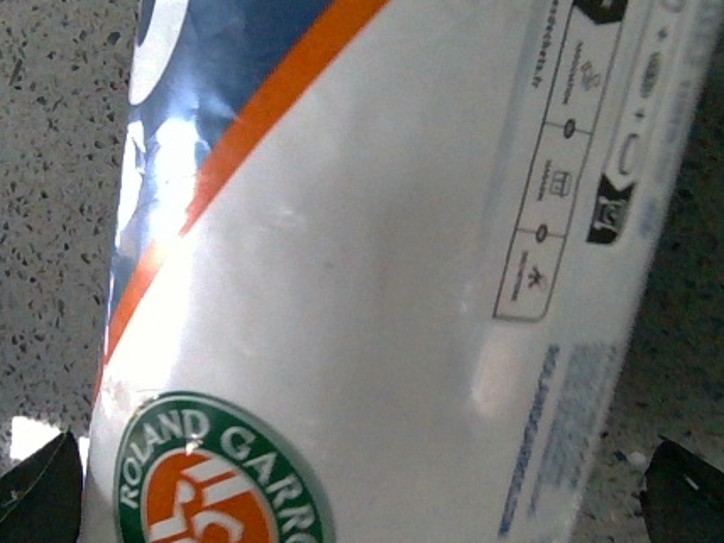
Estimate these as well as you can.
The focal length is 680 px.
Prompt: If the photo is revealed on screen with an upward wipe, which of the round red-green emblem @ (220,523) or the can @ (415,230) shows up first?
A. the round red-green emblem
B. the can
Response: A

Prompt: Consider two statements: the can @ (415,230) is to the right of the round red-green emblem @ (220,523), and the can @ (415,230) is to the left of the round red-green emblem @ (220,523). Which statement fails, the second claim or the first claim?
A. the second claim
B. the first claim
Response: A

Prompt: From the camera's view, can you rule out the round red-green emblem @ (220,523) being to the right of the can @ (415,230)?
A. yes
B. no
Response: A

